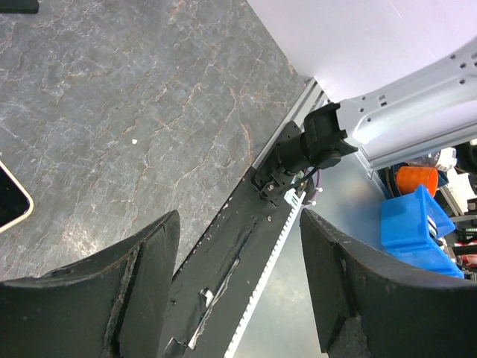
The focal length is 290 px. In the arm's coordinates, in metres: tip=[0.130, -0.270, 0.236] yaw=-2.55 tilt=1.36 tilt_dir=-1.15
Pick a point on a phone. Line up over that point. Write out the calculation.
Phone: pixel (16, 201)
Where the gripper would land: (107, 265)
Offset right in the picture ~ -0.093 m
Offset up in the picture ~ 0.048 m
Picture right, in the arm's axes = (cos(yaw), sin(yaw)) = (cos(-2.55), sin(-2.55)) = (-0.830, -0.558)
Picture up, in the arm's axes = (-sin(yaw), cos(yaw)) = (0.558, -0.830)
Move = offset right * picture right + offset up * picture up = -0.093 * (-0.830, -0.558) + 0.048 * (0.558, -0.830) = (0.104, 0.012) m
Goal = tip + move = (0.130, -0.270) + (0.104, 0.012) = (0.234, -0.258) m
Distance to move = sqrt(0.104**2 + 0.012**2) = 0.105 m
Lined up already (within 0.02 m)? 0.105 >= 0.02, so no
